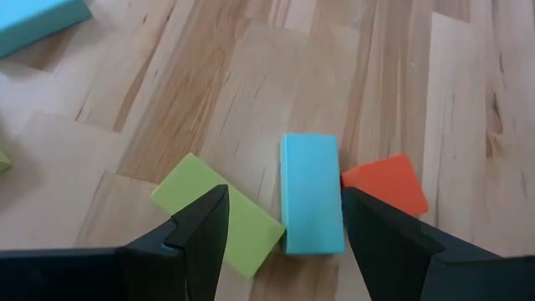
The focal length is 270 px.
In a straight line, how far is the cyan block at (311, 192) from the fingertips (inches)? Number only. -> 1.2
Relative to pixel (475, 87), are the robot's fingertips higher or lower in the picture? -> Lower
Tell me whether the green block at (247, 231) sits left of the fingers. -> Yes
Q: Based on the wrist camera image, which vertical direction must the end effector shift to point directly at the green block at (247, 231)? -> down
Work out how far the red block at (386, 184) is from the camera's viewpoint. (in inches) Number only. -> 5.1
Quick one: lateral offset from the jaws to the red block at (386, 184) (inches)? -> right: 1.8
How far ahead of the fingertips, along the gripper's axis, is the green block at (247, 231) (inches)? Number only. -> 0.4
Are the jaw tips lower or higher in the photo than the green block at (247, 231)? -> Higher
